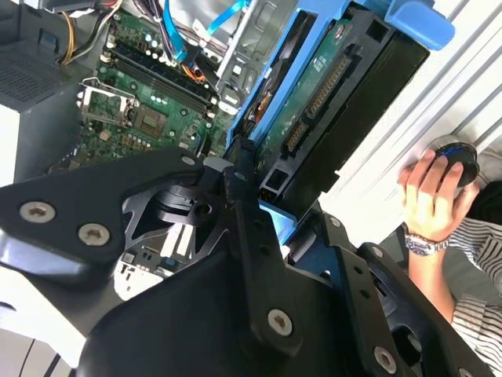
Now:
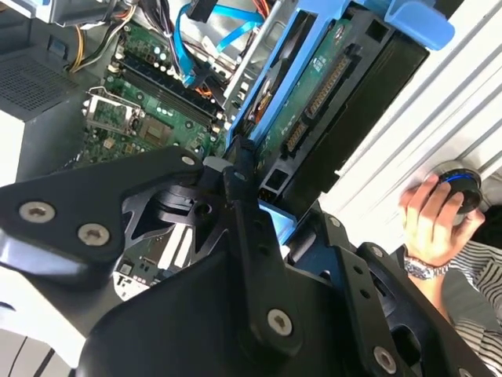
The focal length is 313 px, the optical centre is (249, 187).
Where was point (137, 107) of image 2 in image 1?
[131, 97]
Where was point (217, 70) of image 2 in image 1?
[209, 55]
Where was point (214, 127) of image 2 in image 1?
[209, 113]
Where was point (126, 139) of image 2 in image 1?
[122, 130]
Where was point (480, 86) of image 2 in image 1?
[472, 58]
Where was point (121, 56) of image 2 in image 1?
[113, 45]
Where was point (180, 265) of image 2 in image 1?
[182, 254]
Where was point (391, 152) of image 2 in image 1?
[386, 130]
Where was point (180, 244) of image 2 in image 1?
[181, 234]
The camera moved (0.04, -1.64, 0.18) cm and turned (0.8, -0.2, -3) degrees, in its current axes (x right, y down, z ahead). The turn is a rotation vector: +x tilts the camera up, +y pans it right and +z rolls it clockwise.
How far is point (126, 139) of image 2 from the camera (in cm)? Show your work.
Same point in image 1: (122, 130)
Lens distortion: small
Corrected for the turn = (122, 130) rotated by (-0.8, 0.2, 3) degrees = (127, 128)
Shift in y = 128 - 139 = -11 px
Pixels from centre = 128 - 187 = -59 px
Depth = (focal length × move down - pixels from centre × move ahead) / shift = (313 × (-1.64) - (-59) × 0.18) / (-11) = (-513.32 - (-10.62)) / (-11) = -502.7 / (-11) = 45.7 cm
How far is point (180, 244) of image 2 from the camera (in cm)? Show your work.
Same point in image 1: (181, 234)
Lens distortion: small
Corrected for the turn = (181, 234) rotated by (-0.8, 0.2, 3) degrees = (180, 235)
Shift in y = 235 - 244 = -9 px, too small to triangulate
Estimated depth ≈ 49.3 cm
